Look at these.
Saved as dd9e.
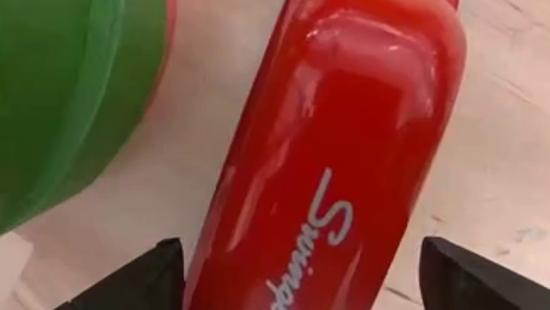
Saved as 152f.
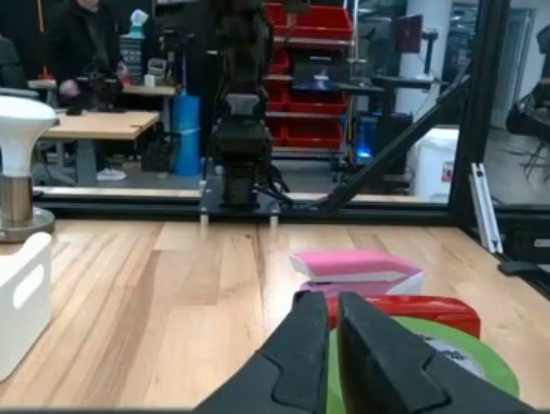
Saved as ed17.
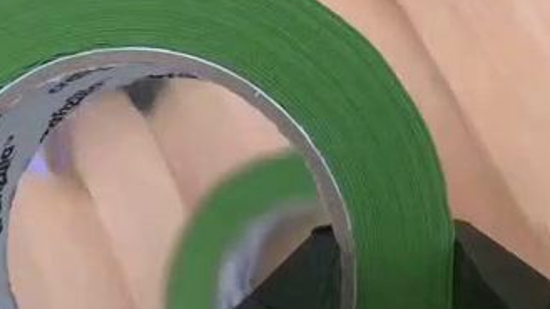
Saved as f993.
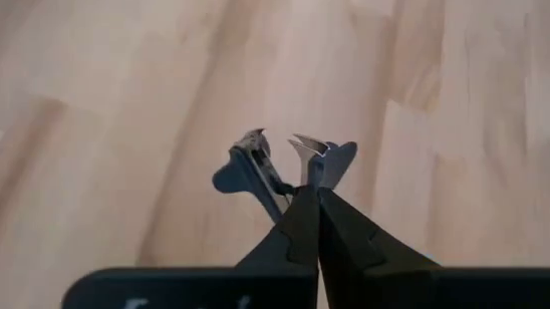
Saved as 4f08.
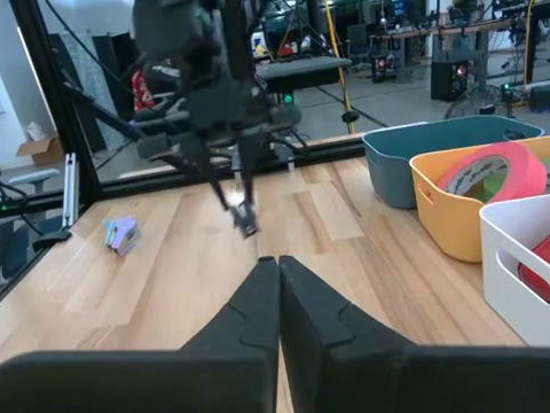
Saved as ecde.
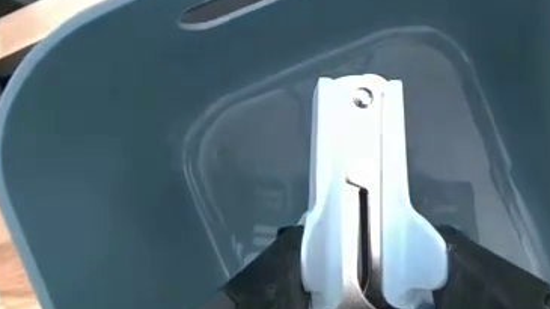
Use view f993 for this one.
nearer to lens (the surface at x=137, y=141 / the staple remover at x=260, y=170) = The staple remover at x=260, y=170
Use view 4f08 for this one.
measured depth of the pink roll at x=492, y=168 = 16.8 inches
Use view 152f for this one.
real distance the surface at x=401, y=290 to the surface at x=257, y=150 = 12.6 inches
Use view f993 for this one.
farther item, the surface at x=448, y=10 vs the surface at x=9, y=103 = The surface at x=448, y=10
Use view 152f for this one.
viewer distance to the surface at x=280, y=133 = 165.6 inches
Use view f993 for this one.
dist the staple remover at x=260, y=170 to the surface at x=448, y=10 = 10.6 inches
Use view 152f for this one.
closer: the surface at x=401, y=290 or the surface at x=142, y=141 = The surface at x=401, y=290
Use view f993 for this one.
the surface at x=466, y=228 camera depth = 9.4 inches
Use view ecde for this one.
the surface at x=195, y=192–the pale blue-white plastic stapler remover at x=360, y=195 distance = 3.7 inches
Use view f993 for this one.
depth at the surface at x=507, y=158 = 10.4 inches
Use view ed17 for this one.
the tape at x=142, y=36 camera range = 4.1 inches
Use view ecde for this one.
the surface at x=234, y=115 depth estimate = 7.1 inches
